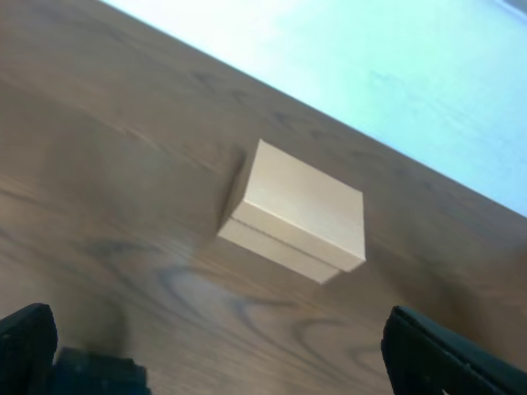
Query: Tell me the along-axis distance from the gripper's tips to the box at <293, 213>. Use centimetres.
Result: 36.6 centimeters.
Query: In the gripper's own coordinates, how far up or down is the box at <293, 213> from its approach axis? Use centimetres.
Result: Down by 16.6 centimeters.
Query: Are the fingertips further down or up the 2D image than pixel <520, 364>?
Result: Up.
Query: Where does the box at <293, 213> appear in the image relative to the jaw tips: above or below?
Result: Above.
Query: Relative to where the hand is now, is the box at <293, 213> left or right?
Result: Right.
